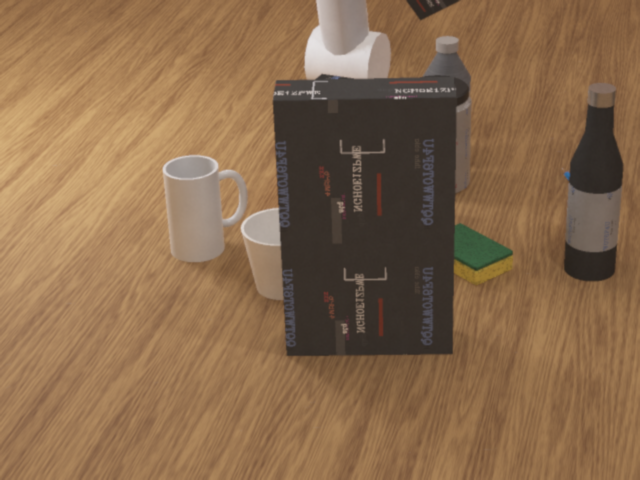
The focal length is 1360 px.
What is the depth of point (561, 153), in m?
1.90
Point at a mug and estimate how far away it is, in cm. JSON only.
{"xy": [198, 207], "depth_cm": 162.9}
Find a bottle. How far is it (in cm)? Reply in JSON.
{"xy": [594, 192], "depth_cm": 153.6}
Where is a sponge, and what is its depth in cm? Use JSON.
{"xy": [479, 256], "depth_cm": 160.0}
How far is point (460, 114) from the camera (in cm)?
173.8
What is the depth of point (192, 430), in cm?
136.6
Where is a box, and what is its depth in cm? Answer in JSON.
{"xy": [367, 214], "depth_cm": 138.9}
